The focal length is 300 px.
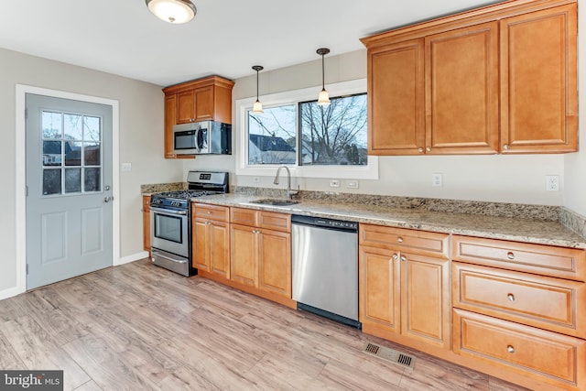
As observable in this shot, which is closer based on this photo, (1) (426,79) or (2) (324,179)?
(1) (426,79)

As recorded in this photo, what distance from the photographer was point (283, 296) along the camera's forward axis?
8.98 feet

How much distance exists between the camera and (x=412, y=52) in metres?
2.28

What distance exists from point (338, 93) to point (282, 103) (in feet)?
2.46

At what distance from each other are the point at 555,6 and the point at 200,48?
2.71 m

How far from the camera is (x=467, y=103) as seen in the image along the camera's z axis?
82.4 inches

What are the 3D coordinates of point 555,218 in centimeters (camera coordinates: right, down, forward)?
(182, 16, 207)

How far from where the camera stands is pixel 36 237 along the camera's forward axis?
3.12 metres

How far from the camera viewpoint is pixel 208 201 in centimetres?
321

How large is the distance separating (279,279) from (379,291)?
926 millimetres

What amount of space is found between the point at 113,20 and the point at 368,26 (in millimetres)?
2008

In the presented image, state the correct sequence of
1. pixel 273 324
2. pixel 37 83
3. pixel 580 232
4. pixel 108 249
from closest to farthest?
pixel 580 232
pixel 273 324
pixel 37 83
pixel 108 249

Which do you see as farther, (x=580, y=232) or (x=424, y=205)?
(x=424, y=205)

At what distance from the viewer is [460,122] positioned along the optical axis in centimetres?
212

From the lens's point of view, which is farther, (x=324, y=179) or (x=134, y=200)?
(x=134, y=200)

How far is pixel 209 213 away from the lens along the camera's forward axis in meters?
3.23

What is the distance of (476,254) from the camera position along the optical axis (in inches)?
71.1

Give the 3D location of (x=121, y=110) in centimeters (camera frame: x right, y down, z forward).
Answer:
(-218, -108, 379)

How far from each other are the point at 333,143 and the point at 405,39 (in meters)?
1.19

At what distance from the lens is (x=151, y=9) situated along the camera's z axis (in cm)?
198

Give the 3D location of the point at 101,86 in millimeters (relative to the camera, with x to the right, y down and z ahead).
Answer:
(-2308, -1311, 3586)

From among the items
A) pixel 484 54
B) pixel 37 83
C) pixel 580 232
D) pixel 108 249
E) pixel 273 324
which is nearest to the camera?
pixel 580 232

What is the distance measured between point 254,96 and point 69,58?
6.43ft
